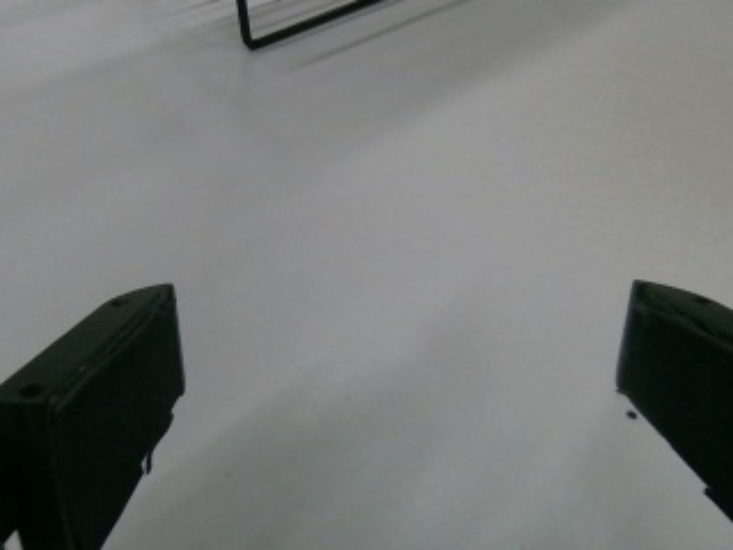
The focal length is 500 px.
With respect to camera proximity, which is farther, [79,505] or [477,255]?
[477,255]

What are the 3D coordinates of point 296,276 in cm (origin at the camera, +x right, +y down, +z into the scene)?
(-2.2, 0.0, 15.3)

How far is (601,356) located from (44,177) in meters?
0.19

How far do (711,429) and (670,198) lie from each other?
0.14 metres

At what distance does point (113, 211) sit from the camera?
16.2 centimetres

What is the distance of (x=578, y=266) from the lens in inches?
6.49

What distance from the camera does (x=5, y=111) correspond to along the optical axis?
18.7 centimetres

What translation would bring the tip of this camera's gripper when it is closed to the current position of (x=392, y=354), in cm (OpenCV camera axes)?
(0.1, 1.6, 2.7)

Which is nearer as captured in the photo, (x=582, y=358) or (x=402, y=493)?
(x=402, y=493)

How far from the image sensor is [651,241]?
6.86 inches

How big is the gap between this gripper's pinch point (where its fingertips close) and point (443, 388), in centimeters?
3.6

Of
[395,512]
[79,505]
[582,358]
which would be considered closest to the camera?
[79,505]

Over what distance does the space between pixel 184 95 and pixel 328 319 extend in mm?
123

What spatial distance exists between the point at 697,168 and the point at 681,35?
0.11 meters

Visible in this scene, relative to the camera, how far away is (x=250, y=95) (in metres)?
0.20

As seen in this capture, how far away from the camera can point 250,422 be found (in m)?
0.12

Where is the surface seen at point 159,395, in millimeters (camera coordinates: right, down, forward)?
(-34, 20, 80)

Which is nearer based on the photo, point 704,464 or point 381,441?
point 704,464

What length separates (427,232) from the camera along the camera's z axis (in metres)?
0.17

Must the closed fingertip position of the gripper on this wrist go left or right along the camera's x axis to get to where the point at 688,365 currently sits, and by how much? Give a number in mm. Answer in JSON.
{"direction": "right", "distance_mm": 43}

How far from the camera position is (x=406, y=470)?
121mm

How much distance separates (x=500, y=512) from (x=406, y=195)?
0.10 meters

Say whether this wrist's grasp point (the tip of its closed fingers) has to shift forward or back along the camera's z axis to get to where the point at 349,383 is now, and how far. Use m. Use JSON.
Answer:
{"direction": "forward", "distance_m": 0.021}

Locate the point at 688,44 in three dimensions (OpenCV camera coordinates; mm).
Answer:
(165, -119, 260)

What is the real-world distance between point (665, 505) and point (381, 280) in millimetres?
92

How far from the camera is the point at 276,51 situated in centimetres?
22.6

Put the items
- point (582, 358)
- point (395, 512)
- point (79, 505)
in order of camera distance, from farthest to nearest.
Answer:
point (582, 358)
point (395, 512)
point (79, 505)
